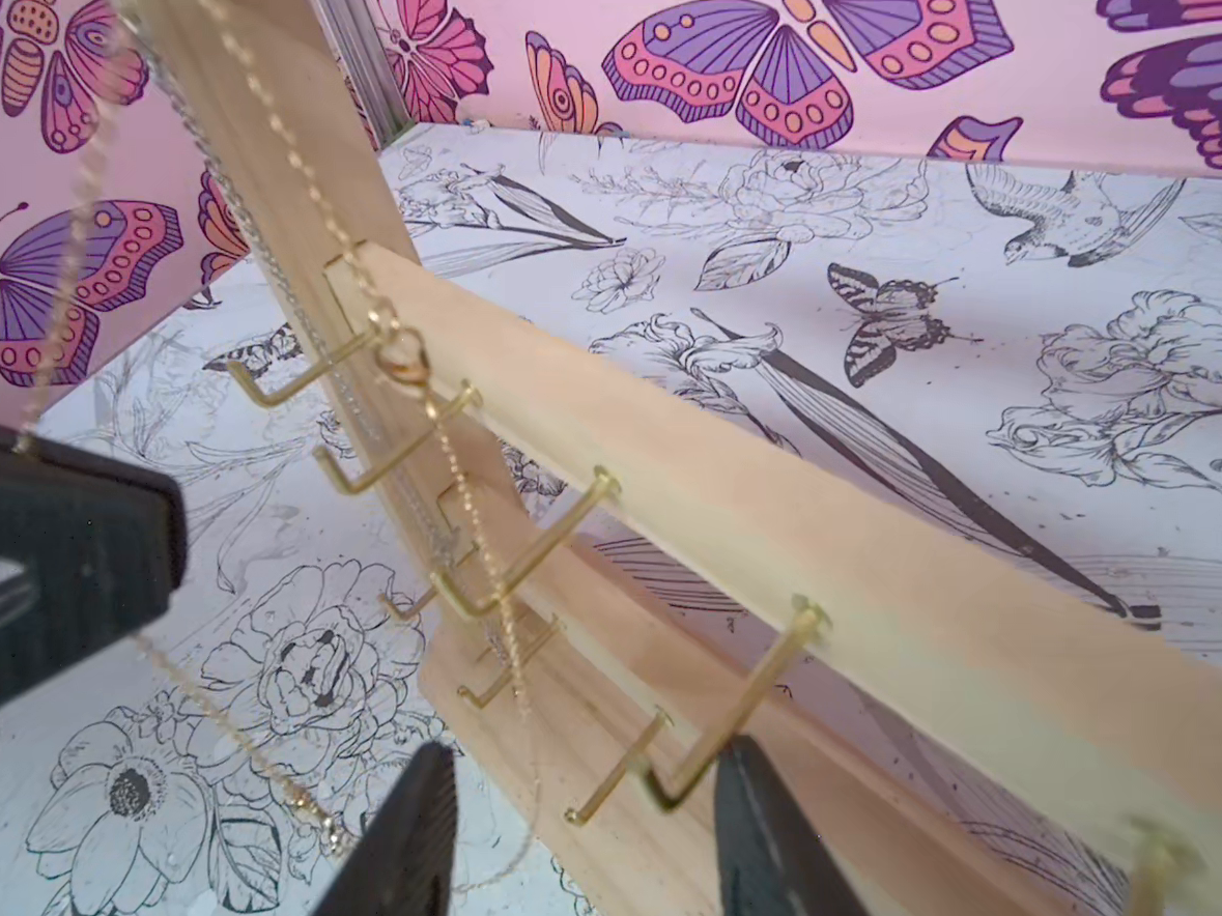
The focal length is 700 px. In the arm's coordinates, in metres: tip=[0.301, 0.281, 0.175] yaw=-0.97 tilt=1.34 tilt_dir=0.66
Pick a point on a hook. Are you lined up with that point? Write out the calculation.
Hook: at (603, 487)
Going straight down, the gripper lands: below the picture
Error right in the picture ~ 0.004 m
Error up in the picture ~ 0.048 m
Picture right, in the arm's axes = (cos(yaw), sin(yaw)) = (cos(-0.97), sin(-0.97)) = (0.565, -0.825)
Picture up, in the arm's axes = (-sin(yaw), cos(yaw)) = (0.825, 0.565)
Move = error right * picture right + error up * picture up = 0.004 * (0.565, -0.825) + 0.048 * (0.825, 0.565) = (0.042, 0.024) m
Goal = tip + move = (0.301, 0.281) + (0.042, 0.024) = (0.343, 0.305) m
Distance to move = sqrt(0.042**2 + 0.024**2) = 0.048 m
Lined up (within 0.02 m)? 0.048 >= 0.02, so no
